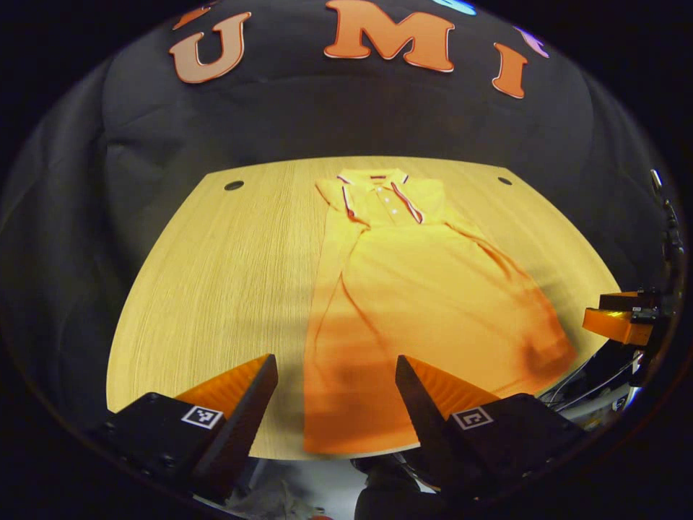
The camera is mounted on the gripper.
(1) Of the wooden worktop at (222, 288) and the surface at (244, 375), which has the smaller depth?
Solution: surface at (244, 375)
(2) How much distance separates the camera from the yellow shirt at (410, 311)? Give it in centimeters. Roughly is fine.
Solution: 24
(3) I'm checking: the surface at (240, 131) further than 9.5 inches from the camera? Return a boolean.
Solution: True
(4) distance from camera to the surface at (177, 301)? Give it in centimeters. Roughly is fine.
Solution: 26
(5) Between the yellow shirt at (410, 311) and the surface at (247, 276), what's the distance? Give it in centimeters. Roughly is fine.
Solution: 22
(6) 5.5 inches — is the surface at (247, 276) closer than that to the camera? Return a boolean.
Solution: False
